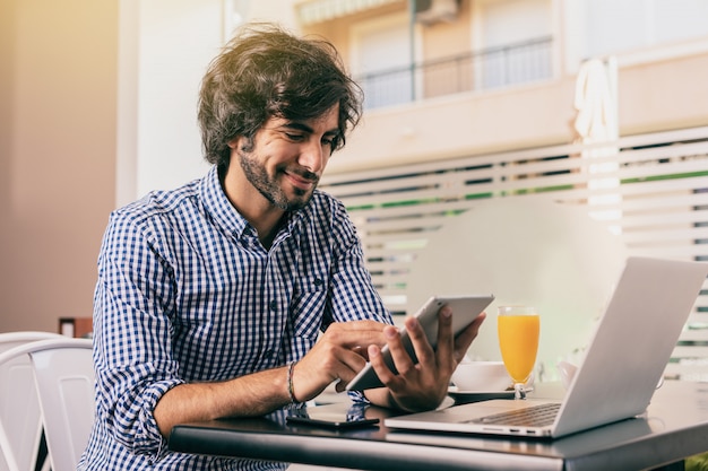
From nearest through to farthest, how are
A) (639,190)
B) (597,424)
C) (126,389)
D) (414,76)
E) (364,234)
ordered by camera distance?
(597,424)
(126,389)
(639,190)
(364,234)
(414,76)

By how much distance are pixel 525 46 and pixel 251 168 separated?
150 inches

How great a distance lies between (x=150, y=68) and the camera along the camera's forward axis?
3.96m

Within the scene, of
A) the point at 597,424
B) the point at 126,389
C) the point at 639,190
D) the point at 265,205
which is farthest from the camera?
the point at 639,190

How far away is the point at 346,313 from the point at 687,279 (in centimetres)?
73

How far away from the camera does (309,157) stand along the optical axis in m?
1.55

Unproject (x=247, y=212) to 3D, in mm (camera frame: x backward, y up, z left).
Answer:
(-1580, 41, 195)

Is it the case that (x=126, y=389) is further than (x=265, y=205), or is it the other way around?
(x=265, y=205)

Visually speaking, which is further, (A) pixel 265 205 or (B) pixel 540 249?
(B) pixel 540 249

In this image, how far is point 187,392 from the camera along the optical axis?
3.92ft

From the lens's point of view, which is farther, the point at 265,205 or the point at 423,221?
the point at 423,221

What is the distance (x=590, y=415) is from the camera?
3.09ft

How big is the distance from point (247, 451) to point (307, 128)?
2.33 feet

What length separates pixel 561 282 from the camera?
3.56 m

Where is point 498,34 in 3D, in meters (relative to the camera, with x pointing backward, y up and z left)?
(-5.39, 1.25, -0.90)

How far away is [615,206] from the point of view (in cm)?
356

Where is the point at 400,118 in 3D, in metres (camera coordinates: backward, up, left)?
(-4.60, 0.62, -0.25)

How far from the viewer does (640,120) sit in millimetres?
3586

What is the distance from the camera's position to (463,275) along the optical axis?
12.5ft

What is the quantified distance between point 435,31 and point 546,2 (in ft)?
2.78

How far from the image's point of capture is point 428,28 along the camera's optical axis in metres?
5.78

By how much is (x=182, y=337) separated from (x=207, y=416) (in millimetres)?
294

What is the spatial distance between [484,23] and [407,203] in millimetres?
1853
